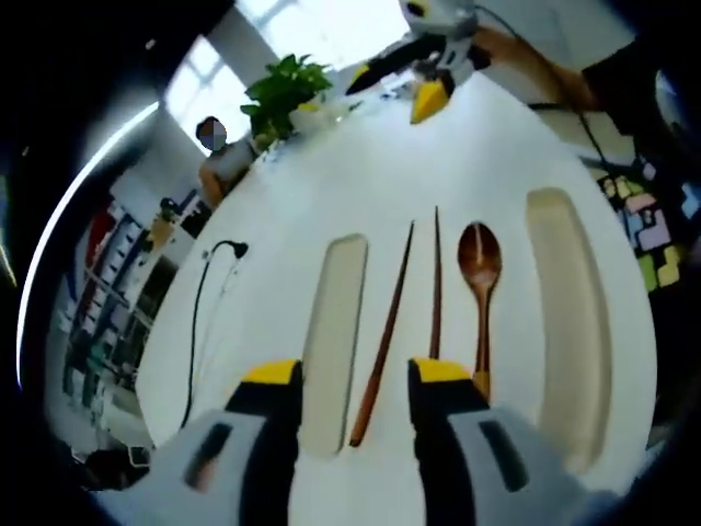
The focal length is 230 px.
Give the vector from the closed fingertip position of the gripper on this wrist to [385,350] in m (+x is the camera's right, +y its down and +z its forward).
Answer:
(0.025, 0.023, 0.053)

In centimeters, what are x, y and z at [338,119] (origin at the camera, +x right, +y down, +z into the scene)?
(-6.8, -53.1, 75.5)

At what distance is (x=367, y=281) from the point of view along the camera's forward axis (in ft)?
0.77

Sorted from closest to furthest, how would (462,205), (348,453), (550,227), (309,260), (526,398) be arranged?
(526,398) → (348,453) → (550,227) → (462,205) → (309,260)

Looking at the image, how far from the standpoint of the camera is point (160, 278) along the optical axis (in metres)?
2.38

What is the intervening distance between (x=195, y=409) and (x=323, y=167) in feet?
1.80

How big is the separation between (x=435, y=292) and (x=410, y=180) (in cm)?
18.0

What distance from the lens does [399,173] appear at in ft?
1.06

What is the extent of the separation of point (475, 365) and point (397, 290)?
0.10 m

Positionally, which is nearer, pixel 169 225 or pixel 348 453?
pixel 348 453

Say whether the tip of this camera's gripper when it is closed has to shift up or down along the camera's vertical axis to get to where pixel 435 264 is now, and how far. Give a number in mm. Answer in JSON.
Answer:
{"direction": "up", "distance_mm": 46}

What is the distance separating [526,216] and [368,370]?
0.21 meters

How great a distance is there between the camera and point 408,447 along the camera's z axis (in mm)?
120

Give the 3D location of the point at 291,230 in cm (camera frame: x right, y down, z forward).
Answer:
(-11.0, -5.0, 37.6)

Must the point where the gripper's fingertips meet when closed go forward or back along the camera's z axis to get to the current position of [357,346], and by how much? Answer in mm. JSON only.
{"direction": "forward", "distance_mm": 69}

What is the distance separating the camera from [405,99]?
57.6 centimetres

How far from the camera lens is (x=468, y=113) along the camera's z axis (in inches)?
13.77

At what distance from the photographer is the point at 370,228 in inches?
10.99

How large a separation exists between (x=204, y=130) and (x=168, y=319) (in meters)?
1.20

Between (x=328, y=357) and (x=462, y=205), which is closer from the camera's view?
(x=328, y=357)

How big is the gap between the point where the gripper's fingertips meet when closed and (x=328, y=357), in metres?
0.09

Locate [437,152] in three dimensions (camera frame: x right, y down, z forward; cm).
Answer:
(12.5, -16.5, 31.2)

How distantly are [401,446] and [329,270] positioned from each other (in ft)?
0.67

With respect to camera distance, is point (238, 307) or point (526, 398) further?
point (238, 307)

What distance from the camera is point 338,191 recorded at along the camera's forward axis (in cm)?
38.0

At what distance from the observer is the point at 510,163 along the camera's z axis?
224 mm

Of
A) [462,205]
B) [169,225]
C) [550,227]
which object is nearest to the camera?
[550,227]
